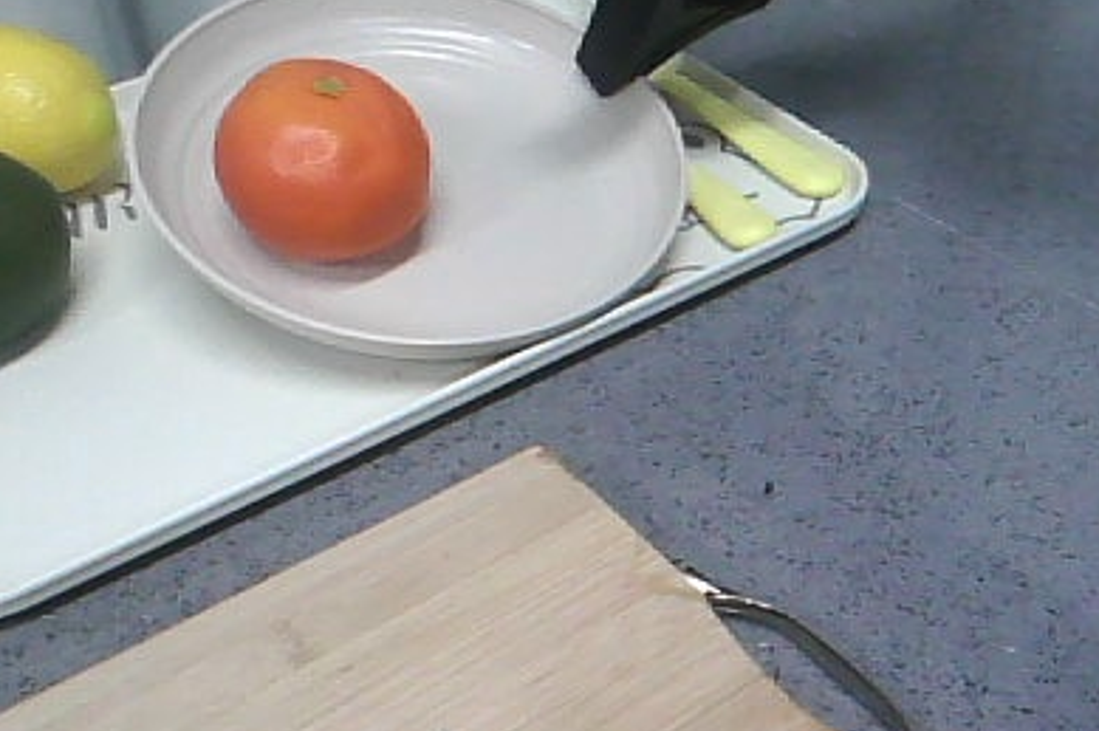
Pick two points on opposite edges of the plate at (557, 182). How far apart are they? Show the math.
Actual size: about 19.7 cm
Edges: (140, 110), (680, 222)
Size in pixels = sqrt((680 - 140)^2 + (222 - 110)^2) = 551 px
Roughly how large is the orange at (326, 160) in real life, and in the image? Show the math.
Actual size: about 7.3 cm
Edges: (216, 160), (430, 160)
Size in pixels = 430 - 216 = 214 px
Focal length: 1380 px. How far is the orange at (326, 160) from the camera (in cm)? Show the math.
Distance from the camera = focal length * actual size / size in pixels = 1380 * 7.3 / 214 = 47.1 cm
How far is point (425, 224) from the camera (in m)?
0.537
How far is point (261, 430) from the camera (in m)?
0.455
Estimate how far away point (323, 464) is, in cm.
43.4
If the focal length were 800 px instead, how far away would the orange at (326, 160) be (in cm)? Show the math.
Distance from the camera = focal length * actual size / size in pixels = 800 * 7.3 / 214 = 27.3 cm
